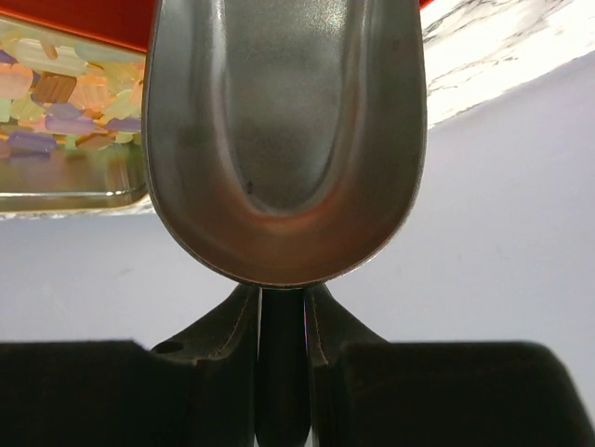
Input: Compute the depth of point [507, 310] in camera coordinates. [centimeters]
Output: 42.2 centimeters
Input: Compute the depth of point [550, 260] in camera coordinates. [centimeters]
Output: 39.1 centimeters
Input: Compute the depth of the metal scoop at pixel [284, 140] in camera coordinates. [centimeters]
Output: 11.4 centimeters
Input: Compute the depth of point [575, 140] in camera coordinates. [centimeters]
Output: 37.1 centimeters
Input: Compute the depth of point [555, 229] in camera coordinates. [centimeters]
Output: 38.6 centimeters
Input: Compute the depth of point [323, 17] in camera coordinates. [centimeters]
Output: 10.4 centimeters
